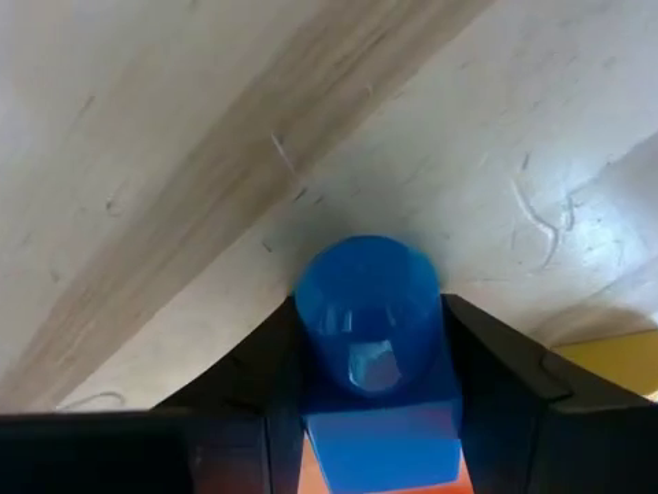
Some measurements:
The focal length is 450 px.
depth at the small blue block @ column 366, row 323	8 cm.
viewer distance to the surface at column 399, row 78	7 cm.
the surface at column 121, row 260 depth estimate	9 cm.
